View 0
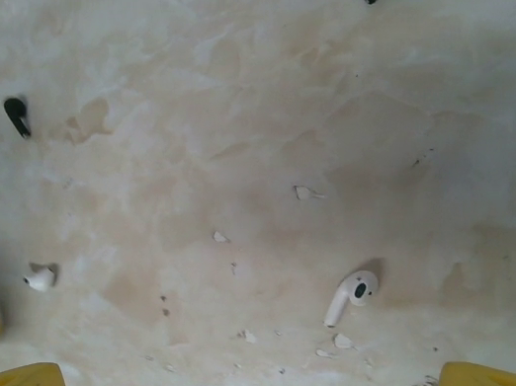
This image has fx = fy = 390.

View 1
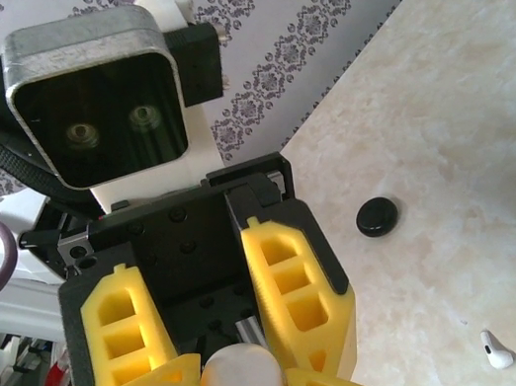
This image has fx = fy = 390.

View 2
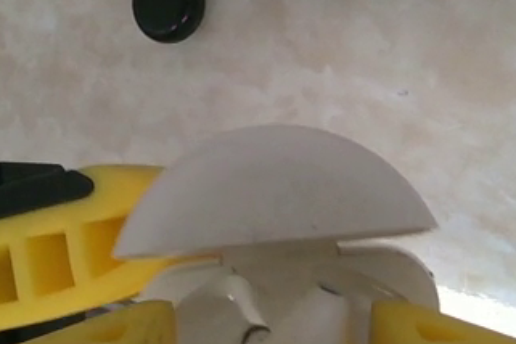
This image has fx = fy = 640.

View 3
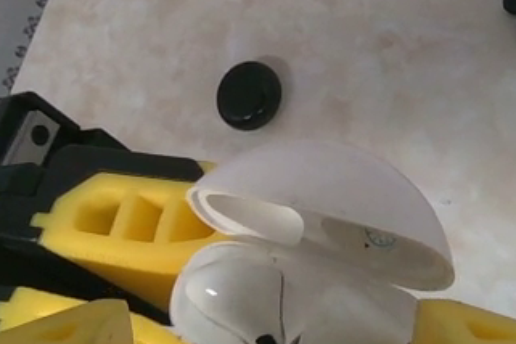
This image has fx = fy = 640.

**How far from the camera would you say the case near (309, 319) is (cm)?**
The camera is separated from the case near (309, 319) by 10.4 cm.

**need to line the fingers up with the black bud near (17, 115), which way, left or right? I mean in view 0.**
Aligning the TCP with the black bud near (17, 115) requires a shift to the left.

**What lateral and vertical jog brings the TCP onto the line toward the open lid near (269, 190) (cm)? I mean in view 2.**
To aim the arm at the open lid near (269, 190), jog it 0.1 cm left and 1.6 cm up.

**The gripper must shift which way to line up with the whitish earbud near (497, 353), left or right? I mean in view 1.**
The lateral correction needed for the whitish earbud near (497, 353) is to the right.

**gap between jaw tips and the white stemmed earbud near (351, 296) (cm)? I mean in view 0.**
The separation between the fingertips and the white stemmed earbud near (351, 296) measures 8.6 cm.

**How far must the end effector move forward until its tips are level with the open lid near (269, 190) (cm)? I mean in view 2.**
Projected onto the approach axis, the distance from the fingertips to the open lid near (269, 190) comes to 1.3 cm.

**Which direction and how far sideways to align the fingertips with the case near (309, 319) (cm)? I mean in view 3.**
Laterally, the case near (309, 319) lies away from the gripper tips by 0.6 cm right.

